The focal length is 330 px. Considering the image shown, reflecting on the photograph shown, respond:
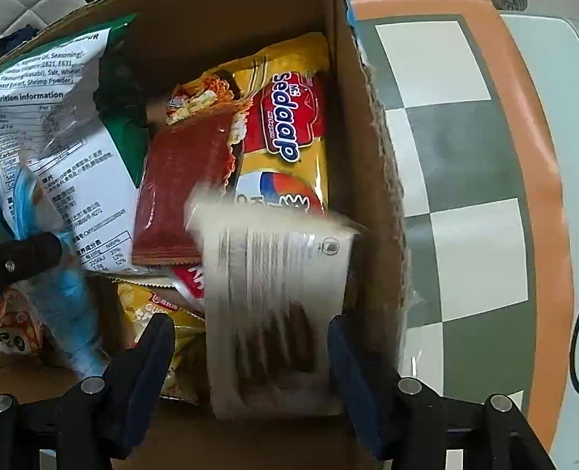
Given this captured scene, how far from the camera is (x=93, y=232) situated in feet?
0.539

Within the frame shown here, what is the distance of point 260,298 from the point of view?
0.456ft

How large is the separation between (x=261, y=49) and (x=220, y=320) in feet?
0.517

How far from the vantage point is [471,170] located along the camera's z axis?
7.98 inches

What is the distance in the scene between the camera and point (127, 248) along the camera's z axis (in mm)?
178

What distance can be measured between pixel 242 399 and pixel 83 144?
168 mm

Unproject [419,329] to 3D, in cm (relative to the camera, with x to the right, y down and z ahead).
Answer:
(9.0, 6.3, 20.6)

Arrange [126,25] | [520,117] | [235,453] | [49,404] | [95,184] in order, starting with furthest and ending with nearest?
[520,117] > [95,184] > [235,453] > [126,25] > [49,404]

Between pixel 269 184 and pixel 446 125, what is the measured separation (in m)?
0.138

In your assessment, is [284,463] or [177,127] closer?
[284,463]

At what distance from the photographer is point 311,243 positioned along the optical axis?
136mm

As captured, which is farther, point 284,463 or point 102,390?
point 284,463

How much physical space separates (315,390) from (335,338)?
0.190 ft

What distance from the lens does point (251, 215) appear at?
143 mm

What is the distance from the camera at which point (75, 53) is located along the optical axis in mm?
113

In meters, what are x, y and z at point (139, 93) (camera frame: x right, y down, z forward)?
(-0.096, -0.094, 0.186)

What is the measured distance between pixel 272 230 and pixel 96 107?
0.423 feet

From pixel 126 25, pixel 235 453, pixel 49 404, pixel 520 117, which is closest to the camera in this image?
pixel 49 404

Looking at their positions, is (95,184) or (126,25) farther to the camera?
(95,184)

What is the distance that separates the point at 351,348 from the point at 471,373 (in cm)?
16.6

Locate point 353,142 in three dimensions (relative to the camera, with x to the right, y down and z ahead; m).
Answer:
(0.031, -0.043, 0.147)

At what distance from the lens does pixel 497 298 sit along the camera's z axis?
0.198 m

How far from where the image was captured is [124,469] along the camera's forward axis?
0.116m
